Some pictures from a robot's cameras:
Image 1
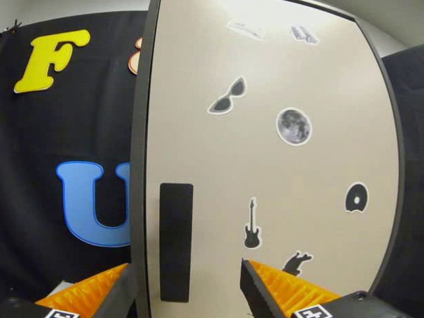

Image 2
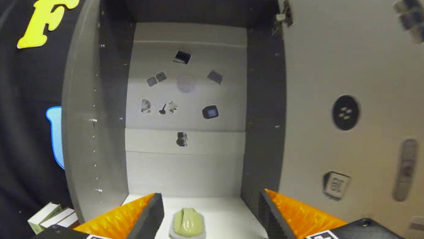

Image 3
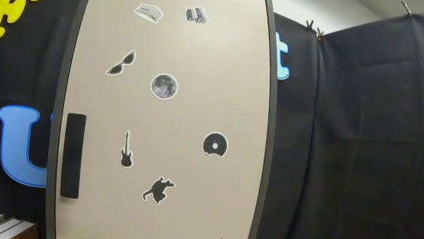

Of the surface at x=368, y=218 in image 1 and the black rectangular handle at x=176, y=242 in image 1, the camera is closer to the black rectangular handle at x=176, y=242 in image 1.
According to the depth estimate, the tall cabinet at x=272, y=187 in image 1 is 232 millimetres from the camera.
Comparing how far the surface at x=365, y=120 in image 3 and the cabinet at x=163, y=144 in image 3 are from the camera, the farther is the surface at x=365, y=120 in image 3.
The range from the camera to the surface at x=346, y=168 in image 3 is 960 millimetres.
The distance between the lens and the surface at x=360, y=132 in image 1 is 250 millimetres.
